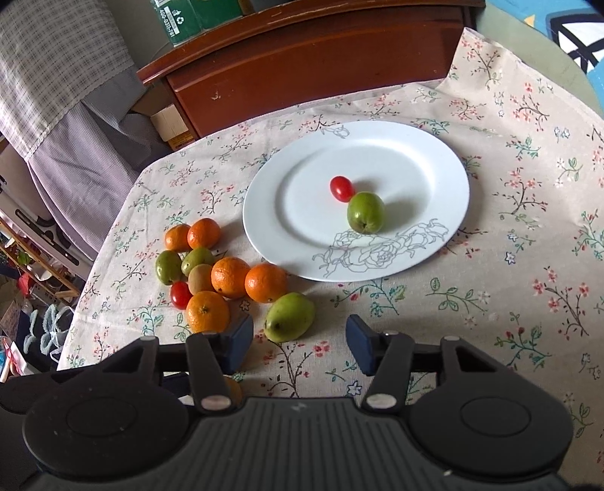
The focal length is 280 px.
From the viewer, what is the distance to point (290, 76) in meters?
0.329

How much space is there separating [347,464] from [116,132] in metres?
0.647

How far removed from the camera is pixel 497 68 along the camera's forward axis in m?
0.221

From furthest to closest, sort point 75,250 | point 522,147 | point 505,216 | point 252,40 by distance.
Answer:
point 75,250 → point 252,40 → point 522,147 → point 505,216

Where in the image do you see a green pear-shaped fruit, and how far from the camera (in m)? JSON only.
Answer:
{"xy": [288, 316], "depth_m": 0.171}

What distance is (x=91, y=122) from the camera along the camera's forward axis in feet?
1.357

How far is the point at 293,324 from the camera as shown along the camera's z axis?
0.560ft

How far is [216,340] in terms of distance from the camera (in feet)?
0.315

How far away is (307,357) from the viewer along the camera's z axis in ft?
0.564

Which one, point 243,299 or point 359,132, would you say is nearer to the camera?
point 243,299

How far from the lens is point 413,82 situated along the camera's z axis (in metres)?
0.319

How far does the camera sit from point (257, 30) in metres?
0.262

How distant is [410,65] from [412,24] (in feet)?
0.209

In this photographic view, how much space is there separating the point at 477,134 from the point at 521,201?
0.324ft

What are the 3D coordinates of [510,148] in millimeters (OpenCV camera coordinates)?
(222, -110, 217)

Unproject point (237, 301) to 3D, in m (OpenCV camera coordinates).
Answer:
(-0.048, 0.036, 0.214)

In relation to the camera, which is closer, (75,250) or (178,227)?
(178,227)

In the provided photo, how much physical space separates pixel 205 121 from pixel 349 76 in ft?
0.741
